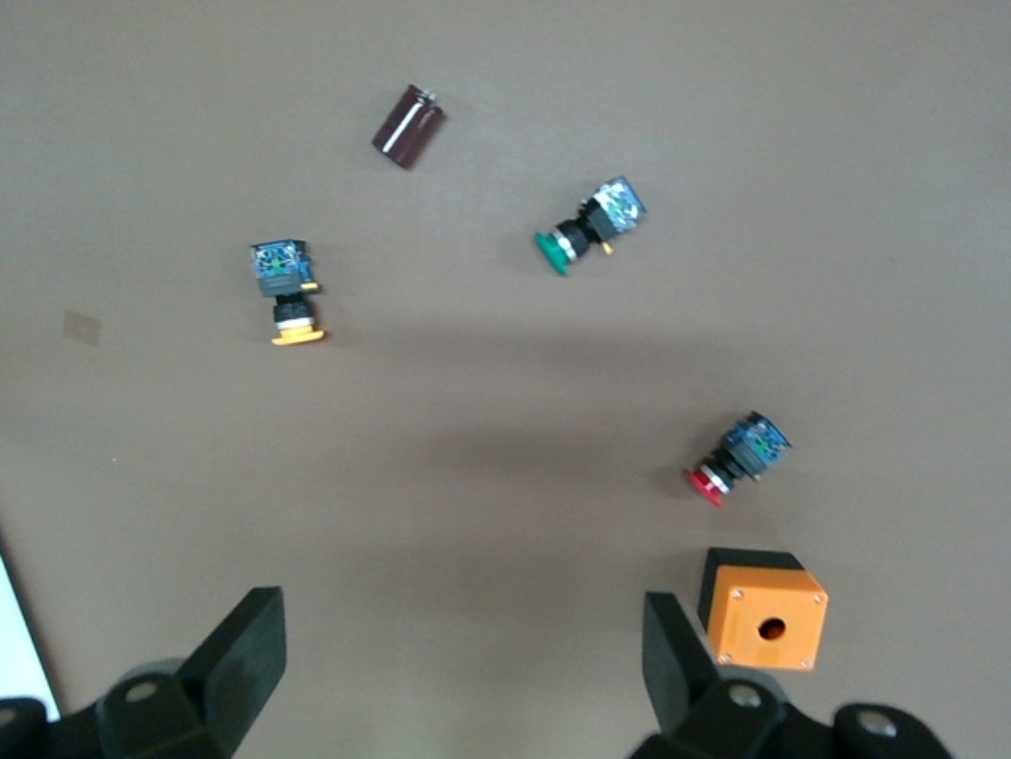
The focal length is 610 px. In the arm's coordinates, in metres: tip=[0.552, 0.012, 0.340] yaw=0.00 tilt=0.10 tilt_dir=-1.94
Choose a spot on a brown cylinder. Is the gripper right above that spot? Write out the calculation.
Brown cylinder: pixel (416, 117)
Spot straight below the gripper: (507, 368)
Offset right in the picture ≈ -0.062 m
Offset up in the picture ≈ 0.188 m
Picture right, in the arm's axes = (cos(yaw), sin(yaw)) = (cos(0.00), sin(0.00)) = (1.000, 0.000)
Picture up, in the arm's axes = (-sin(yaw), cos(yaw)) = (0.000, 1.000)
Move = offset right × picture right + offset up × picture up = -0.062 × (1.000, 0.000) + 0.188 × (0.000, 1.000) = (-0.062, 0.188) m
Goal = tip + move = (0.552, 0.012) + (-0.062, 0.188) = (0.490, 0.200) m
Length of the move = √((-0.062)² + 0.188²) = 0.198 m
Lined up (within 0.02 m)? 0.198 ≥ 0.02, so no
